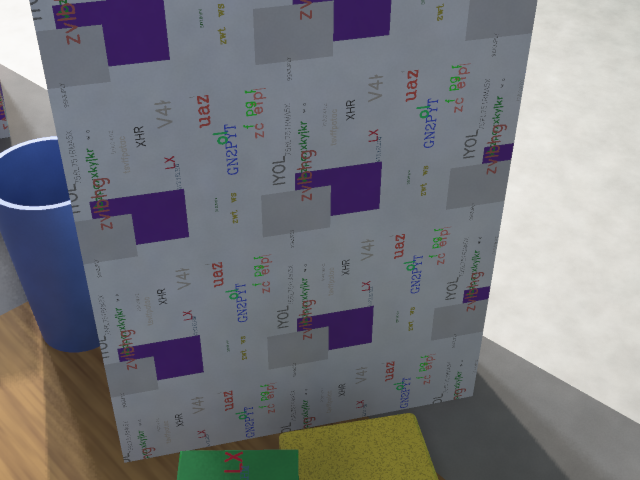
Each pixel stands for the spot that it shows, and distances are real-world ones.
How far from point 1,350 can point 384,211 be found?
10.32 inches

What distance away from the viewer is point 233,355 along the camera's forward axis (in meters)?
0.456

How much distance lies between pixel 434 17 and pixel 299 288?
0.143 meters

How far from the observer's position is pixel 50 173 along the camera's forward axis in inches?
20.78

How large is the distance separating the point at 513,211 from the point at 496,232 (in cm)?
143.2

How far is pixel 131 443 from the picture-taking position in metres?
0.478

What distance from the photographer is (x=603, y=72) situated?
227.5 centimetres

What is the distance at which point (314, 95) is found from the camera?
1.227 feet

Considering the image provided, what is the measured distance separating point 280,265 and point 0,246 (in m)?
0.276

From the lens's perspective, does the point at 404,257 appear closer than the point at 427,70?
No

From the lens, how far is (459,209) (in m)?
0.432

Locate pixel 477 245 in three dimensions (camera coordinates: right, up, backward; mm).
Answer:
(76, -3, -449)

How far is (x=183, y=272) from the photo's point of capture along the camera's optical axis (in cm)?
41.5

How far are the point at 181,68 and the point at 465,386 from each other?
0.837ft

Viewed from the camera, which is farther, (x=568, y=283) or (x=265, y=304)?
(x=568, y=283)

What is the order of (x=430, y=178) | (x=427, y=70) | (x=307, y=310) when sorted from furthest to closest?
1. (x=307, y=310)
2. (x=430, y=178)
3. (x=427, y=70)

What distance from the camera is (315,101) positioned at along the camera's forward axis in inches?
14.80

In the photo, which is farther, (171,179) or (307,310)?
(307,310)

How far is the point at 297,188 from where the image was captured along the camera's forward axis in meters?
0.401

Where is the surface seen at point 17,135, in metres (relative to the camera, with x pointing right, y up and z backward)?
(-0.235, 0.081, -0.725)

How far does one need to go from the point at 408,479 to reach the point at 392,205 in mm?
127

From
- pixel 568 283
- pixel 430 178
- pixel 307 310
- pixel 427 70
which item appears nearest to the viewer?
pixel 427 70

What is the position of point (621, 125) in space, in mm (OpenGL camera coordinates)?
(674, 256, -2091)
